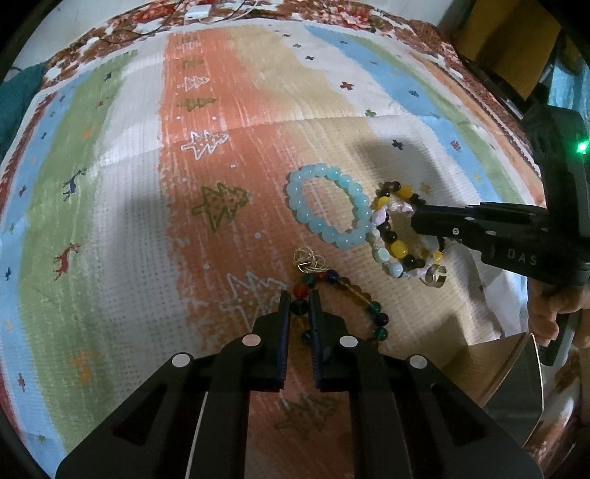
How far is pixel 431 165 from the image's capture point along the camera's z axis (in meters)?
0.22

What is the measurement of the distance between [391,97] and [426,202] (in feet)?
0.63

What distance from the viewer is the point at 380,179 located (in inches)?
7.59

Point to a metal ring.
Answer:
[434, 275]

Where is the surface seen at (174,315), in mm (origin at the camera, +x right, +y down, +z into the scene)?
(-75, 44, 117)

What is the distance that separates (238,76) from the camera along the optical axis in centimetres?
22.5

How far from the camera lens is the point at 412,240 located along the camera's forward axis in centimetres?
17.3

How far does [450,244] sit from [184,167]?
0.802 feet

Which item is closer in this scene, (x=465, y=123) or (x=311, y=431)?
(x=311, y=431)

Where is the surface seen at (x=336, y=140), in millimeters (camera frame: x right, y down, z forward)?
(36, -99, 201)

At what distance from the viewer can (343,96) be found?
240mm

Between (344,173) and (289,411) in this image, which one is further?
(344,173)

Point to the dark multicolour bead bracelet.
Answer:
[376, 308]

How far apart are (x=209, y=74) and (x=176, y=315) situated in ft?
0.94

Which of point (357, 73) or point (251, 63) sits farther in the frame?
point (357, 73)

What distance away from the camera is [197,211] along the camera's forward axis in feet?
0.48

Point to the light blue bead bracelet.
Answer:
(324,206)

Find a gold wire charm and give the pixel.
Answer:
[308, 258]

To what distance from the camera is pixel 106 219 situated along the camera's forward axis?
12.8 centimetres

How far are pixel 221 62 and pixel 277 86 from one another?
0.370 feet

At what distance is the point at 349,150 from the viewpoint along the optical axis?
0.20m
